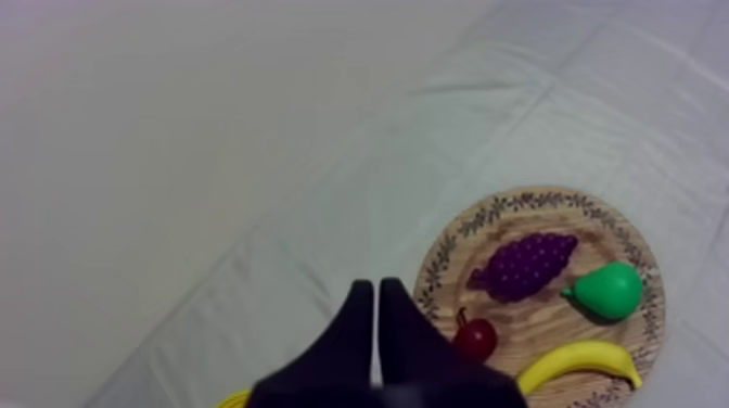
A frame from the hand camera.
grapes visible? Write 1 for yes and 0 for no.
1

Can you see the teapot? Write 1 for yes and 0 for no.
0

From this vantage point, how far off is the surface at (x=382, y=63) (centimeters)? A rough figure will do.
67

